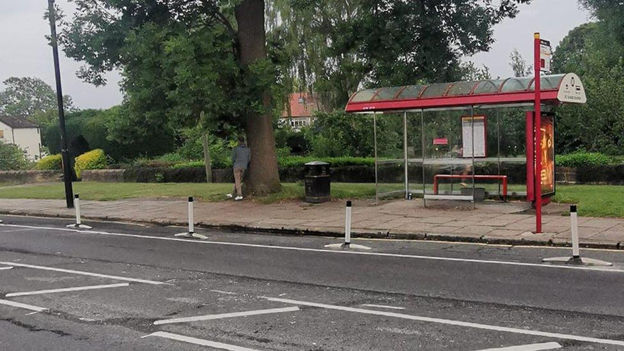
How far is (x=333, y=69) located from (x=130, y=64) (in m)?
15.1

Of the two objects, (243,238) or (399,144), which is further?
(399,144)

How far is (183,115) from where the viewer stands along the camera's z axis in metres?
16.5

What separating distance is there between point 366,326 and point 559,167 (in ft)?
49.1

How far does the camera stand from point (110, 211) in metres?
17.8

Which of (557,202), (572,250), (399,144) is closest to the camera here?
(572,250)

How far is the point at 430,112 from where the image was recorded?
15.9m

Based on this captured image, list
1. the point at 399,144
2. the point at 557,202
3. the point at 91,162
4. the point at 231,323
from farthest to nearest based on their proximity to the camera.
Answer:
the point at 91,162, the point at 399,144, the point at 557,202, the point at 231,323

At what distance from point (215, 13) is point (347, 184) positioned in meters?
7.96

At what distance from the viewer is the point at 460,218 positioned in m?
13.1

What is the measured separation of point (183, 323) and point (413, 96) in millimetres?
10254

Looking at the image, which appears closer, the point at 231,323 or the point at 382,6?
the point at 231,323

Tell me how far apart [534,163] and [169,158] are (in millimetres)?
23230

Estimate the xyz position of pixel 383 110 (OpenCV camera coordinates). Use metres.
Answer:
(1.90, -1.71, 15.89)

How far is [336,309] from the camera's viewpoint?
670 centimetres

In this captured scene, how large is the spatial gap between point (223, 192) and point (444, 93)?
8.89 m

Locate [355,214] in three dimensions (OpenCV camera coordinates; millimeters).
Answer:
(1050, 935, 14422)

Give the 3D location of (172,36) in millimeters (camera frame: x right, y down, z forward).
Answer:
(-3869, -3878, 16734)

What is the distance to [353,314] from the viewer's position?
6469mm

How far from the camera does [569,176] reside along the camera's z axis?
1877 cm

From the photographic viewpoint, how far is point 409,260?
941 cm

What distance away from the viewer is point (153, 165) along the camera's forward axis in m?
29.7

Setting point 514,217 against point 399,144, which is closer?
point 514,217
